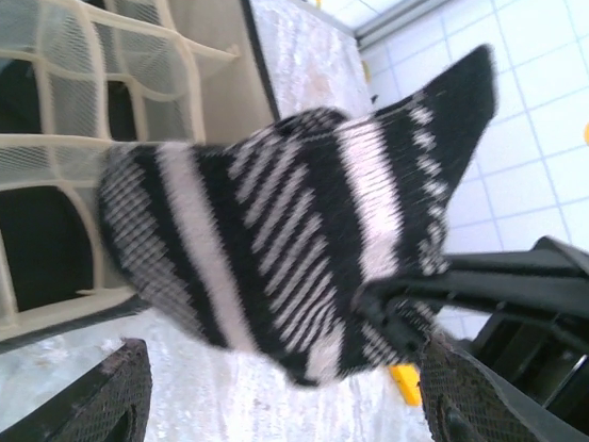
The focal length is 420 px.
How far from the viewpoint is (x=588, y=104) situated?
571mm

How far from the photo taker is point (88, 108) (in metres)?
0.23

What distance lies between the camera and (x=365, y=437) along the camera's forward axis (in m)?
0.45

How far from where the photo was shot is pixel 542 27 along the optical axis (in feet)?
1.97

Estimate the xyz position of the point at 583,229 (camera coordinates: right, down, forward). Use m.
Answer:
(0.394, 0.012, 0.577)

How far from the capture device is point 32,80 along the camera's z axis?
258mm

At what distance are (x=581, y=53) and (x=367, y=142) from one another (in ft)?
2.08

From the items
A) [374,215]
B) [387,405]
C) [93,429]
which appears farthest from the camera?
[387,405]

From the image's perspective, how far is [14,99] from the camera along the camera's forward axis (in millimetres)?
249

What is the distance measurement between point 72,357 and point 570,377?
25.1cm

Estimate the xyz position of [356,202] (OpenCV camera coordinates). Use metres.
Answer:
(0.016, -0.005, 0.112)

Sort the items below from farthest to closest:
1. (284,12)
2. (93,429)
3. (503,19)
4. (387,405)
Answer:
(503,19), (284,12), (387,405), (93,429)

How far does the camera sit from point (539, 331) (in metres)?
0.14

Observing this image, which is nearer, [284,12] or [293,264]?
[293,264]

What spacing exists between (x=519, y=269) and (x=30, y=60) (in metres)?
0.28

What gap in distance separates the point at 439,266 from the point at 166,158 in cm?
9.5

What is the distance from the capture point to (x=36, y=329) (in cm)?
15.2

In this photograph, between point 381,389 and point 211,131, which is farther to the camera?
point 381,389

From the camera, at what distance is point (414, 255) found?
133 millimetres

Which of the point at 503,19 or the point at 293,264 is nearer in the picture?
the point at 293,264

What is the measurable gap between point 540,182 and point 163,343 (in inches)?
22.18

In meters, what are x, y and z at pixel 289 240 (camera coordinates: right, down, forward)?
(-0.001, 0.005, 0.115)

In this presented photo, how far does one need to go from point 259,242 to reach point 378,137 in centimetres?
4.2
